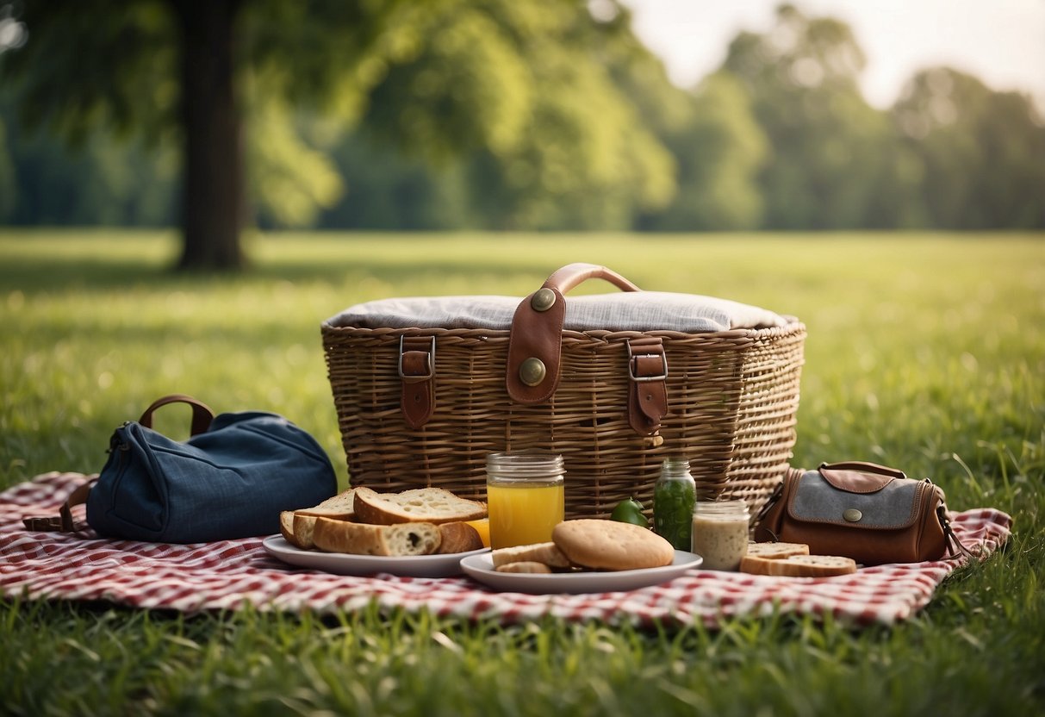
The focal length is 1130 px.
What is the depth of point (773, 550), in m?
2.81
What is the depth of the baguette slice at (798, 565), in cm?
266.8
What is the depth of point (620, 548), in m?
2.54
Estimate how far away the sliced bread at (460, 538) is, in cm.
282.4
